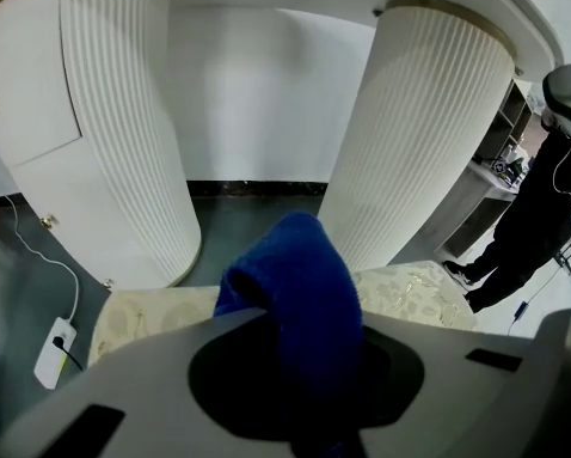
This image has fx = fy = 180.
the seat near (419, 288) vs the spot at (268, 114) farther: The spot at (268, 114).
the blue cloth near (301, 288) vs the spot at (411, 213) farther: The spot at (411, 213).
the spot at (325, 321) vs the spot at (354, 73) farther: The spot at (354, 73).
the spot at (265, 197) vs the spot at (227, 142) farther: The spot at (265, 197).
